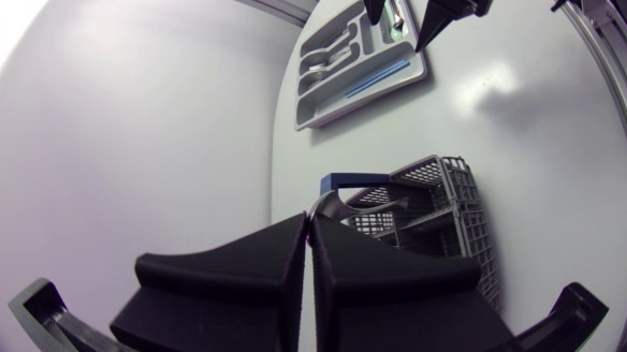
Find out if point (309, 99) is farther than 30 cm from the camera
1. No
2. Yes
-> 2
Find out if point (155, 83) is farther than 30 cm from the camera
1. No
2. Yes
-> 2
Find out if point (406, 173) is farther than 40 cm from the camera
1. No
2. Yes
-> 1
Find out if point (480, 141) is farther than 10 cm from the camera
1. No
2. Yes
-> 2
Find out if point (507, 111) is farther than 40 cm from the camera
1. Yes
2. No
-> 2
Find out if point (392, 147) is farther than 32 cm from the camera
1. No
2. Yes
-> 2
